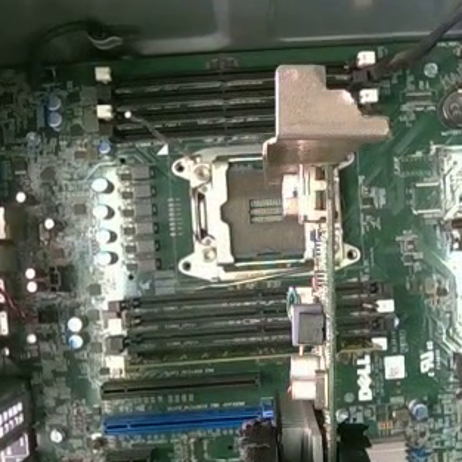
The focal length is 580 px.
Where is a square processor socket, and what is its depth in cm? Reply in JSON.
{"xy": [247, 239], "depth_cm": 32.7}
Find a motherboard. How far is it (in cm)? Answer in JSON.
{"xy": [164, 278], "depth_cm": 32.9}
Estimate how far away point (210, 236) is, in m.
0.33
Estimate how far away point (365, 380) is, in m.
0.33
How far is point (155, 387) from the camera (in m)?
0.33
